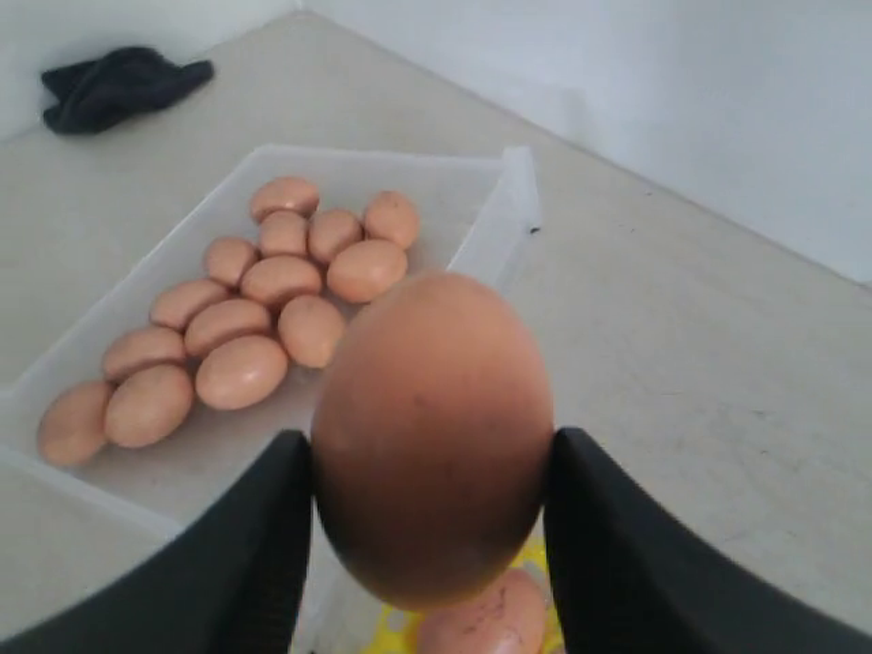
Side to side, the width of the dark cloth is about 82 millimeters.
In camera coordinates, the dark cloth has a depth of 777 millimeters.
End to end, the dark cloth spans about 202 millimeters.
